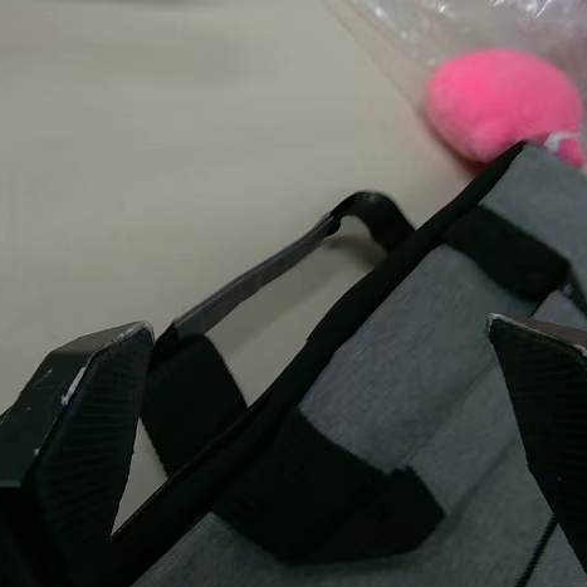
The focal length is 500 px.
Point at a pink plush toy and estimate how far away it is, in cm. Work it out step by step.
Location: (493, 99)
Endpoints: (426, 102), (581, 109)
Span in pixels = sqrt((581 - 426)^2 + (109 - 102)^2) = 155 px
True span: about 9.4 cm
Distance = focal length * true span / span in pixels = 500 * 9.4 / 155 = 30.3 cm
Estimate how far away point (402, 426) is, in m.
0.15
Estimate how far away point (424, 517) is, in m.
0.13
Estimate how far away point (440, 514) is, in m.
0.14
